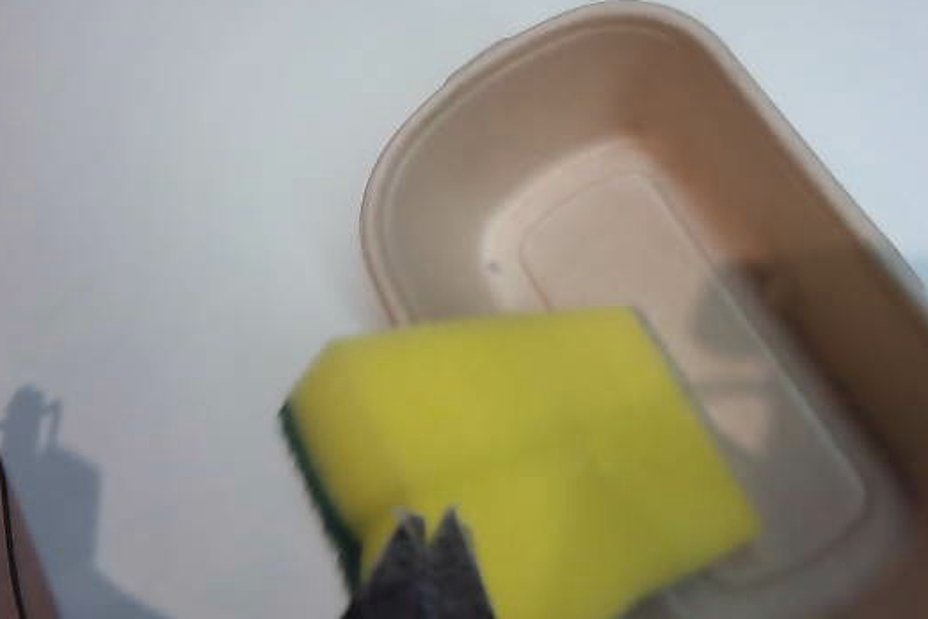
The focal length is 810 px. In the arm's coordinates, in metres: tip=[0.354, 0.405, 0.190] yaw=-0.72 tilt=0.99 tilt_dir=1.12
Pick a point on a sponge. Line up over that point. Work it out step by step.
Sponge: pixel (552, 426)
Going straight down, the gripper lands at: (606, 542)
Error right in the image: about -0.011 m
Error up in the image: about 0.023 m
Image right, in the arm's axes = (cos(yaw), sin(yaw)) = (cos(-0.72), sin(-0.72)) = (0.752, -0.659)
Image up, in the arm's axes = (-sin(yaw), cos(yaw)) = (0.659, 0.752)
Move = error right * image right + error up * image up = -0.011 * (0.752, -0.659) + 0.023 * (0.659, 0.752) = (0.007, 0.025) m
New position = tip + move = (0.354, 0.405) + (0.007, 0.025) = (0.361, 0.430) m
Distance to move = sqrt(0.007^2 + 0.025^2) = 0.026 m
Lined up already (within 0.02 m)? 0.026 >= 0.02, so no
